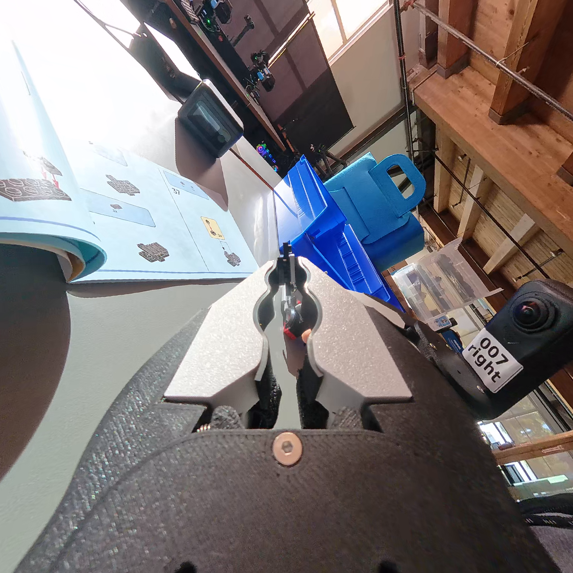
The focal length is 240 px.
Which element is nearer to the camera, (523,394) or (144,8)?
(523,394)

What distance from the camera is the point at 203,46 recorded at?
1444 mm

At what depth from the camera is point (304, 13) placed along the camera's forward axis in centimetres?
290.6

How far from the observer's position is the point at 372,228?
70.7cm

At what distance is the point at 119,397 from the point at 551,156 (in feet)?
15.463

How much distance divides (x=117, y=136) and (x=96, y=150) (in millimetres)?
41

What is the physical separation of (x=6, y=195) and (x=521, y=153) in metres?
4.707

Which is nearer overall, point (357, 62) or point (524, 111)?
point (524, 111)

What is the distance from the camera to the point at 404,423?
5.8 centimetres

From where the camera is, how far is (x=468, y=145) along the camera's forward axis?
347.1 cm

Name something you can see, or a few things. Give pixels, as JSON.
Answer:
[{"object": "tiny lego sub-assembly", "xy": [289, 297]}]

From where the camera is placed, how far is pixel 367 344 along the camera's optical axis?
79mm

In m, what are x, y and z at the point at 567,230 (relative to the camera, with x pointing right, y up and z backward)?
(3.284, 0.653, -2.807)

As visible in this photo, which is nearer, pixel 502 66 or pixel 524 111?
pixel 502 66

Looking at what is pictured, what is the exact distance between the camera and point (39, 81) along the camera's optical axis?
0.165 metres

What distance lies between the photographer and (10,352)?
8.9cm

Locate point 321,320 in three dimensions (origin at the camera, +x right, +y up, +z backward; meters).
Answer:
(0.013, -0.013, -0.088)

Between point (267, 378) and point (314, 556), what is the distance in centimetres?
16.8
